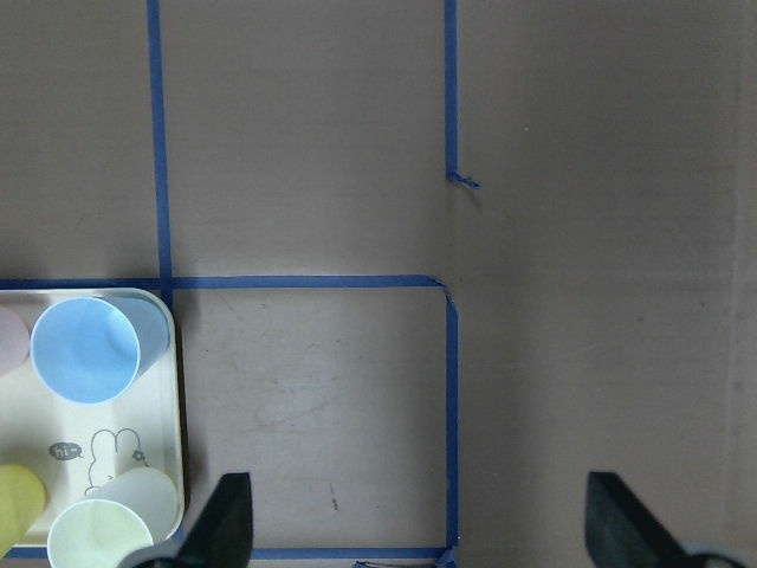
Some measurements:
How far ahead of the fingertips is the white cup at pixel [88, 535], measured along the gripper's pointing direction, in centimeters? 25.2 cm.
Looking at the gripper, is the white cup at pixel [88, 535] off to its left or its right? Left.
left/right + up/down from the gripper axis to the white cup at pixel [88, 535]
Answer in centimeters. Left 24.6 cm and down 16.9 cm.
